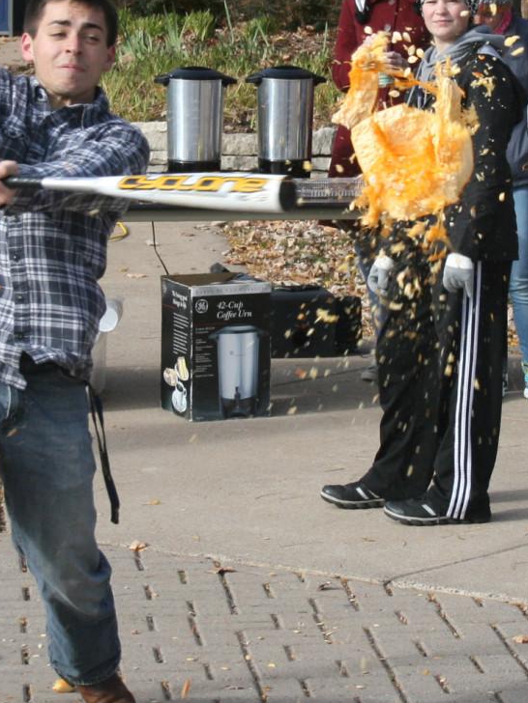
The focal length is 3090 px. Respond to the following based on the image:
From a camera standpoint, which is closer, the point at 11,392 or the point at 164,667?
the point at 11,392

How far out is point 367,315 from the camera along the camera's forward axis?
18.5 meters

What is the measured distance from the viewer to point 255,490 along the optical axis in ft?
41.9

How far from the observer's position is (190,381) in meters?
14.6

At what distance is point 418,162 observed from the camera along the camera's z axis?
10567 mm

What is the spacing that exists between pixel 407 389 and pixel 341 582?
1.44 m

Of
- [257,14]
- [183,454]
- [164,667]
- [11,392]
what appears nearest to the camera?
[11,392]

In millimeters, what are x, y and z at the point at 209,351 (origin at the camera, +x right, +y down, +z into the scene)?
(-260, -2, 14709)

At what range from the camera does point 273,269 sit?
70.6 ft

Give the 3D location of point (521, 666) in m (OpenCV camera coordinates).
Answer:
(0.76, 0.93, 9.16)

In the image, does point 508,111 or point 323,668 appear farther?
point 508,111

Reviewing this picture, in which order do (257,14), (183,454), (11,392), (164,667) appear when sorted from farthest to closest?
(257,14)
(183,454)
(164,667)
(11,392)

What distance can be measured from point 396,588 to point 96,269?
10.3ft

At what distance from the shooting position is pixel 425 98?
11.4 m

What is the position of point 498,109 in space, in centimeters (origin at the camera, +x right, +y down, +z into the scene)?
(86, -88, 1127)

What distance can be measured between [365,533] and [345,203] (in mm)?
1825

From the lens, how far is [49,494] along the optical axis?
24.7ft

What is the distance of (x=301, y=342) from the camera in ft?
56.2

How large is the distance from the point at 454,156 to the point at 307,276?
35.4 ft

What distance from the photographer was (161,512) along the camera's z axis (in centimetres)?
1216

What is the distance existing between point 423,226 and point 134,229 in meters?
12.6

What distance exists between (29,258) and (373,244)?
791 centimetres
